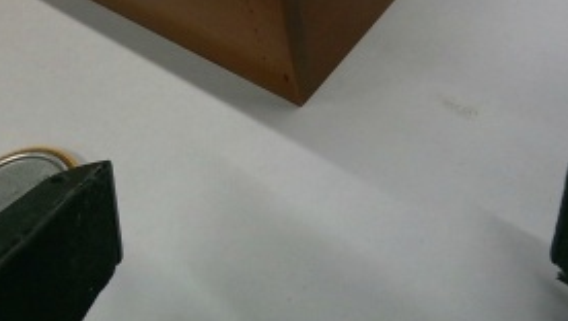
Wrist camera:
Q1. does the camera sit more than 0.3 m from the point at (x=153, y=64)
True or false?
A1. false

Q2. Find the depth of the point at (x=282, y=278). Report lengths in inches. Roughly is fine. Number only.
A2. 4

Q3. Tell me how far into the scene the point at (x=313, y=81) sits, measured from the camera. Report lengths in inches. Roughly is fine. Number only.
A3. 5

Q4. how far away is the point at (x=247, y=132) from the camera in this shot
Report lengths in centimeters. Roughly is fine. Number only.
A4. 14

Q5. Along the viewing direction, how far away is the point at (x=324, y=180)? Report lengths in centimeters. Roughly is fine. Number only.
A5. 12

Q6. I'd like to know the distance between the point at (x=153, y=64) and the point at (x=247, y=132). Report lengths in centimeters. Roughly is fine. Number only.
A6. 5

